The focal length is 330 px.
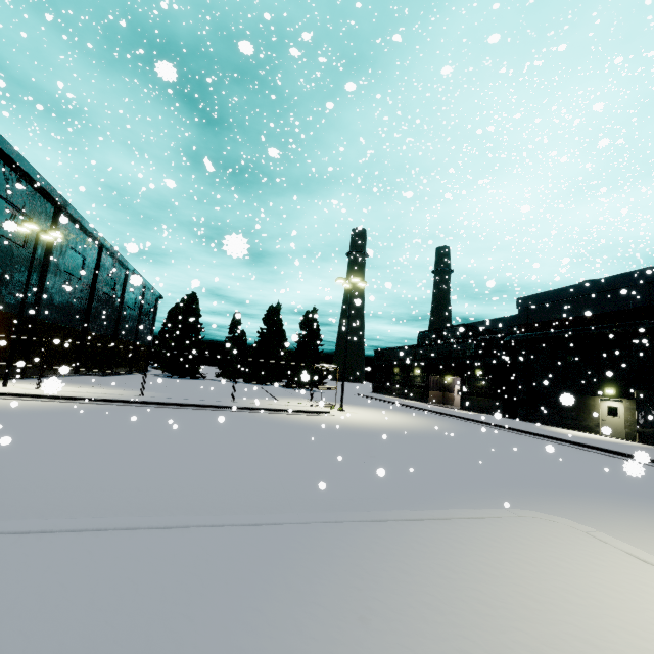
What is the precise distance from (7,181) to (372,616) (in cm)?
3349

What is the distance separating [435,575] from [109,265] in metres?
49.9

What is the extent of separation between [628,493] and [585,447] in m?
8.81

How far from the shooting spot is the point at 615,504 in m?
8.44

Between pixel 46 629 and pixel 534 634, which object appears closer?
pixel 46 629

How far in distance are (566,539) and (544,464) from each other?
8303mm

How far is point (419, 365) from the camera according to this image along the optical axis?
44.8 m

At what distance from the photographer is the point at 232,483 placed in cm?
745

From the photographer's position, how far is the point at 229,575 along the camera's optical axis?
147 inches

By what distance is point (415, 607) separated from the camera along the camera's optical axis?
11.5 ft

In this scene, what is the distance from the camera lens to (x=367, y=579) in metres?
3.89

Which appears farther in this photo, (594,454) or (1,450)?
(594,454)

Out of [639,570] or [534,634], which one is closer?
[534,634]

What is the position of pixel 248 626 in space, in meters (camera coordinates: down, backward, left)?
(2.78, -3.03, 0.73)

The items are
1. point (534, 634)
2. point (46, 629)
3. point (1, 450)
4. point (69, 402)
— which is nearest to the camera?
point (46, 629)

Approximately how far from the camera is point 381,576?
3975 mm

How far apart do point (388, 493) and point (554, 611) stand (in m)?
4.33

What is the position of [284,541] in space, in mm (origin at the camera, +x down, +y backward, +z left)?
(3007, -4594, 596)

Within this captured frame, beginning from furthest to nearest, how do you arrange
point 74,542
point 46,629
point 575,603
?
point 74,542
point 575,603
point 46,629

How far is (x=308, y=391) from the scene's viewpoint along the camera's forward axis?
44.7 m

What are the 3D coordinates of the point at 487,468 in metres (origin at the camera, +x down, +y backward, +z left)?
(4.77, -11.02, -5.42)

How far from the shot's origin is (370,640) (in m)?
2.99

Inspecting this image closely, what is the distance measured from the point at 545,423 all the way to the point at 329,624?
29.7 m
